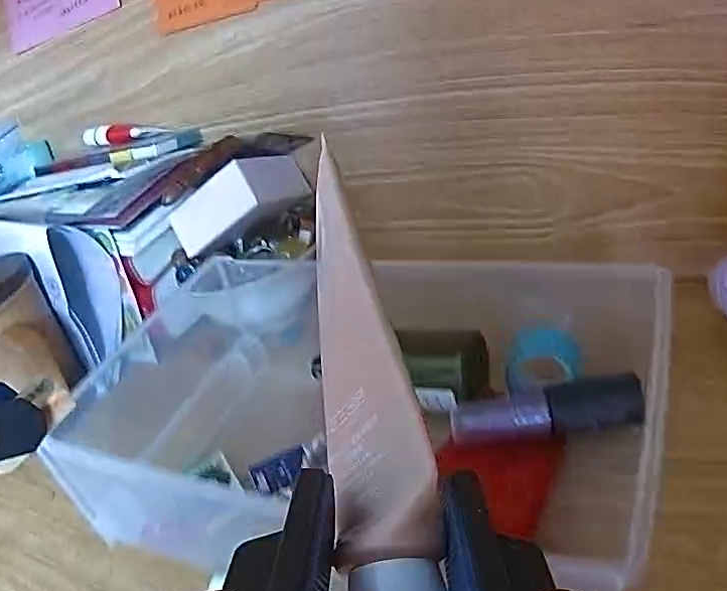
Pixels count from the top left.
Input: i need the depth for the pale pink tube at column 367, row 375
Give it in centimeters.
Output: 13.6
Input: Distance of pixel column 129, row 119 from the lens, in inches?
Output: 19.1
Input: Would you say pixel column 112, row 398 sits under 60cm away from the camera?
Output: yes
